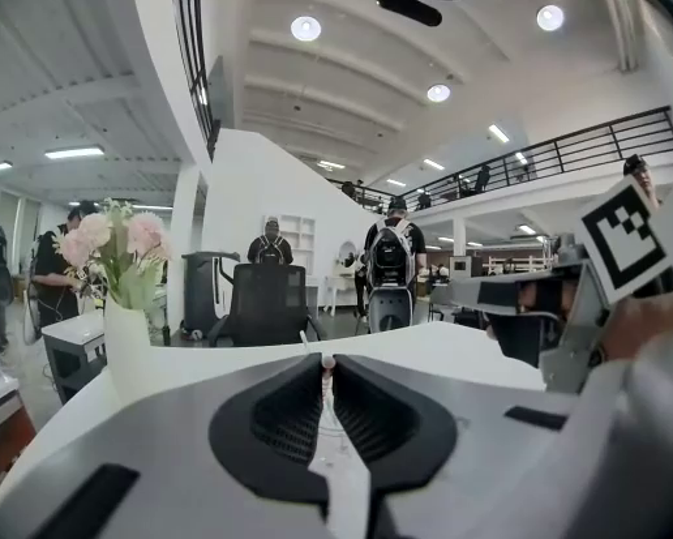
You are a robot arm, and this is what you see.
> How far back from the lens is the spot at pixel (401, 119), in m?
6.054 metres
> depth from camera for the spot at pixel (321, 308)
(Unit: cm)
443.1 centimetres
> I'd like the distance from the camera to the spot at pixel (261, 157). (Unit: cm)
354.7 centimetres
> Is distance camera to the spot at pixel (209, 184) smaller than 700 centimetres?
Yep
